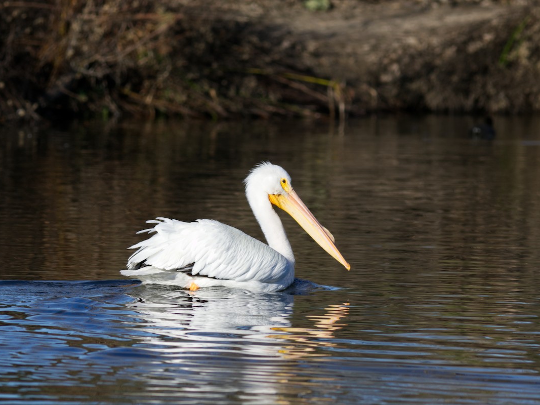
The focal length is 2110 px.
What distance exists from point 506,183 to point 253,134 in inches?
514

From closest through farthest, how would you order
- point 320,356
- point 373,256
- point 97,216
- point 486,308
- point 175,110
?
1. point 320,356
2. point 486,308
3. point 373,256
4. point 97,216
5. point 175,110

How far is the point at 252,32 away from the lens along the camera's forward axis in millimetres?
50593

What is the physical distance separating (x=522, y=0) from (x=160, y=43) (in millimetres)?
19164

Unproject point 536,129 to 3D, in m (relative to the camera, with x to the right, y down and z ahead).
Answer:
(5.40, -1.47, 42.82)

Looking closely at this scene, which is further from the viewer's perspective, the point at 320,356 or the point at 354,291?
the point at 354,291

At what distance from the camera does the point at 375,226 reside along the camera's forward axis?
18.6 metres

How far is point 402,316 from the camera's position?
11.8 m

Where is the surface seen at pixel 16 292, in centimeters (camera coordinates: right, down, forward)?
(-148, 53, 1237)

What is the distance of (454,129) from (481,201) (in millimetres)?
20783

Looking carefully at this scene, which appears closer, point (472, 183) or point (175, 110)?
point (472, 183)

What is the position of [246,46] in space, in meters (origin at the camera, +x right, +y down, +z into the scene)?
(-0.54, -3.59, 48.59)

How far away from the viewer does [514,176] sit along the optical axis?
1041 inches

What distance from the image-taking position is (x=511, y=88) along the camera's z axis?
177ft

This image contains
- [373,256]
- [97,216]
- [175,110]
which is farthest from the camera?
[175,110]

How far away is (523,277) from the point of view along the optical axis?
14215 millimetres

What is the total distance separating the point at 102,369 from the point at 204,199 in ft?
39.1

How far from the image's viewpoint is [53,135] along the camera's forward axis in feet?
116

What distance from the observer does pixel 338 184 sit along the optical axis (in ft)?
79.3

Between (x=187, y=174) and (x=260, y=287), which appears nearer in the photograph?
(x=260, y=287)

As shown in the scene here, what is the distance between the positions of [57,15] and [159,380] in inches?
1224

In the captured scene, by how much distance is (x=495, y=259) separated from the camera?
51.3 ft

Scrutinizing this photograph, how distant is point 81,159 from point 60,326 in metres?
17.6
